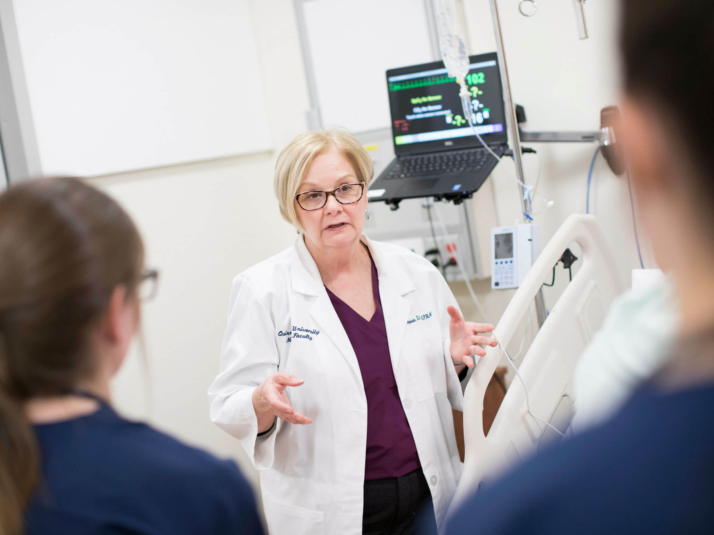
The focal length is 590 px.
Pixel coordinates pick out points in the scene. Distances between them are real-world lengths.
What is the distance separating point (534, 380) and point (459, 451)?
1092mm

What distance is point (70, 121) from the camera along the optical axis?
209 cm

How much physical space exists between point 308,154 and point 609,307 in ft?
3.44

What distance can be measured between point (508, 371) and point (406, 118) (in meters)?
1.22

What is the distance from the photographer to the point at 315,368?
154cm

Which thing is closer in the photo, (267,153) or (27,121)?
(27,121)

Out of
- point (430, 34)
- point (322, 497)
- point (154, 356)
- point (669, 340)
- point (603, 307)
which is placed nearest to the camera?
point (669, 340)

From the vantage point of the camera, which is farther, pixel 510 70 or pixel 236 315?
pixel 510 70

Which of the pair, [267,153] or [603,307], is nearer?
[603,307]

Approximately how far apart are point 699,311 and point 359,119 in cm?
265

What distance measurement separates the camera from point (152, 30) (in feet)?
8.01

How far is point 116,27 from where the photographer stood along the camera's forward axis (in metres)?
2.28

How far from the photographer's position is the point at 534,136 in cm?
232

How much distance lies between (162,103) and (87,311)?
2.00 metres

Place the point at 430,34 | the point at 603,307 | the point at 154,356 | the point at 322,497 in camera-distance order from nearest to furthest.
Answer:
the point at 322,497 → the point at 603,307 → the point at 154,356 → the point at 430,34

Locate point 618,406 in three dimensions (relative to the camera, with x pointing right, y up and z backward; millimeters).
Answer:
(166, -88, -375)

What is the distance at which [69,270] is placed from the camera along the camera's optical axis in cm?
63

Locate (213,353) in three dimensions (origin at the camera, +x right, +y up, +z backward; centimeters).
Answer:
(-62, -37, -259)

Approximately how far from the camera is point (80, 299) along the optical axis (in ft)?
2.11

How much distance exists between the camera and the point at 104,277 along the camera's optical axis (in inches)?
26.2

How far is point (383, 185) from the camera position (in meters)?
2.39

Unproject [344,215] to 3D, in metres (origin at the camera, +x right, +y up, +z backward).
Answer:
(-0.04, 0.15, -1.66)

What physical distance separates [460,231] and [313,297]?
1269mm
